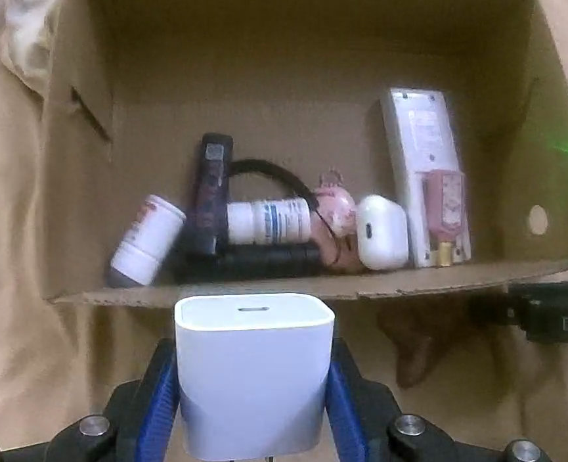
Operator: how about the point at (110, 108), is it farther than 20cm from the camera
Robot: yes
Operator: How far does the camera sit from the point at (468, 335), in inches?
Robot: 9.6
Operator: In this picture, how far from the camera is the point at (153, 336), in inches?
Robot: 8.4
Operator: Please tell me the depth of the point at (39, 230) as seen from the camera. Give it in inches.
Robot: 5.2
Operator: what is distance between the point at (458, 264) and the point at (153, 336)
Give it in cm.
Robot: 19.8
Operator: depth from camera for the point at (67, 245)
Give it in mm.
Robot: 154
